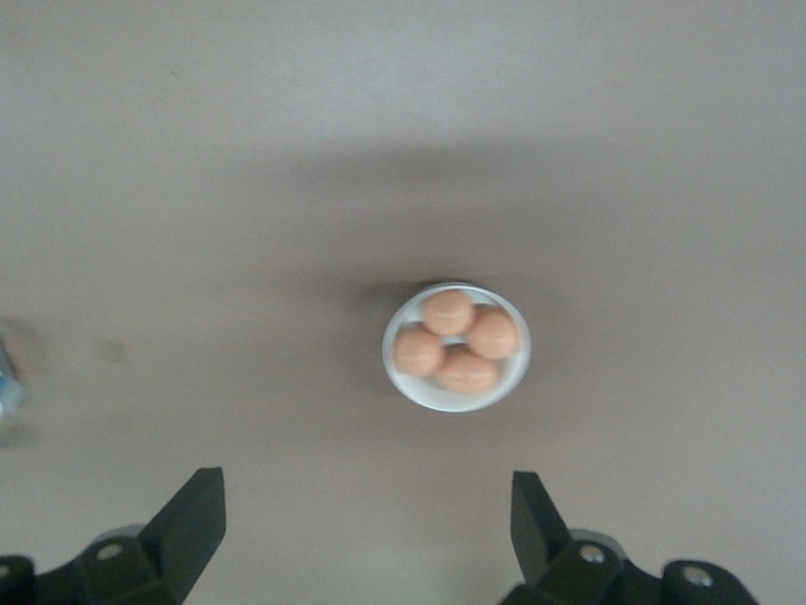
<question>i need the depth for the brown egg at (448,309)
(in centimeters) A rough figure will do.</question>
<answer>About 39 centimeters.</answer>
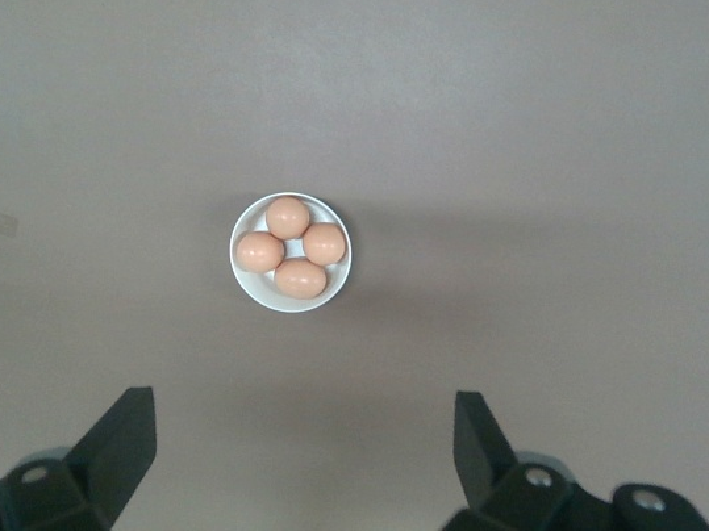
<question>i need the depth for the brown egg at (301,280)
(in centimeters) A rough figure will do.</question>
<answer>About 50 centimeters.</answer>
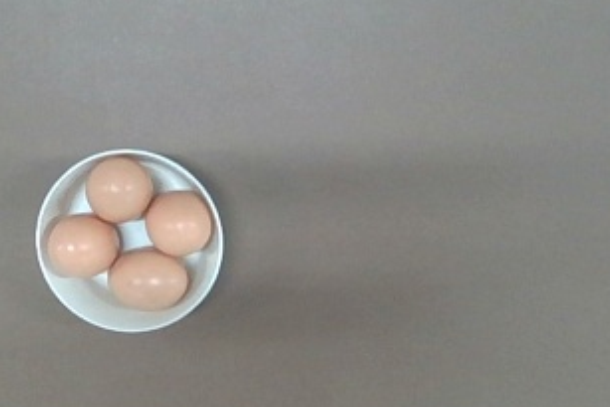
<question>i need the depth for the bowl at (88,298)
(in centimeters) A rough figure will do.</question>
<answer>About 51 centimeters.</answer>
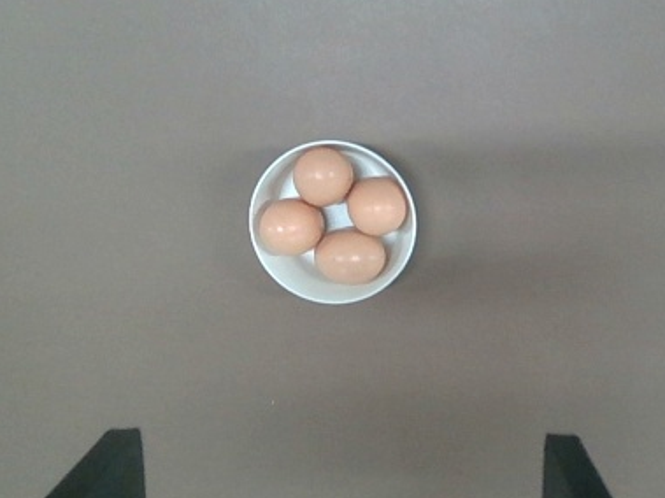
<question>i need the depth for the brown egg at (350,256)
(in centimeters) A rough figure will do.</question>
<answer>About 48 centimeters.</answer>
